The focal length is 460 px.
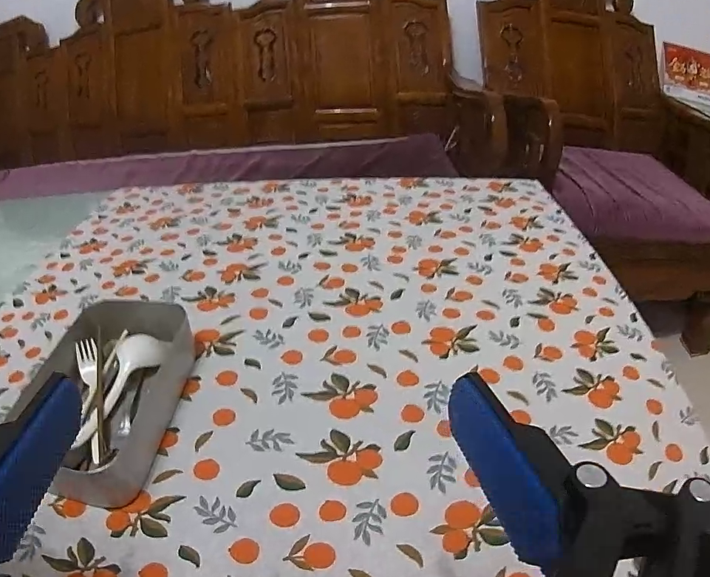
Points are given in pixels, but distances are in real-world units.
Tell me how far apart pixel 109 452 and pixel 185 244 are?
1.240 ft

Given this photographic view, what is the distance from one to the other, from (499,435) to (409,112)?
1392 mm

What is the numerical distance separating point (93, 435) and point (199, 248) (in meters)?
0.351

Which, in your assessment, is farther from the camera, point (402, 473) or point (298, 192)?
point (298, 192)

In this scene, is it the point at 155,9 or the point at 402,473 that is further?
the point at 155,9

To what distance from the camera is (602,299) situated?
513mm

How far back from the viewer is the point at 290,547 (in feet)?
0.929

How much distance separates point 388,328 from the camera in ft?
1.585

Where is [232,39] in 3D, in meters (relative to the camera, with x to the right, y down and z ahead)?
(-0.374, -0.815, 1.290)

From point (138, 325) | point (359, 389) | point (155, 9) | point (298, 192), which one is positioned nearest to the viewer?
point (359, 389)

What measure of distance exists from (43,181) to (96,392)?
1286 mm

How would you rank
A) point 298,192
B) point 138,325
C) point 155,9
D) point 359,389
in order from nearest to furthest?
point 359,389 < point 138,325 < point 298,192 < point 155,9

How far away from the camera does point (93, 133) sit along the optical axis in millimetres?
1399

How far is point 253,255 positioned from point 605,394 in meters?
0.469

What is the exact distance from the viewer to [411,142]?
4.348 feet

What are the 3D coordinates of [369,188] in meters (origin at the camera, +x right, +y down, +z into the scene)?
(0.027, -0.174, 0.789)

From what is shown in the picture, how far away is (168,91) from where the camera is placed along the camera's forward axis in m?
1.348

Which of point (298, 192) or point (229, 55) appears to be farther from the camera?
point (229, 55)

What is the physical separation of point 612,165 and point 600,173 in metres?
0.136

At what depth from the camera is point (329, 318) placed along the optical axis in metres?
0.497

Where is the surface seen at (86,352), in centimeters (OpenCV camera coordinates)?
(-27.1, 7.0, 40.4)

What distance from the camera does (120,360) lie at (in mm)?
398

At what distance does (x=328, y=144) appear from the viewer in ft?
4.469
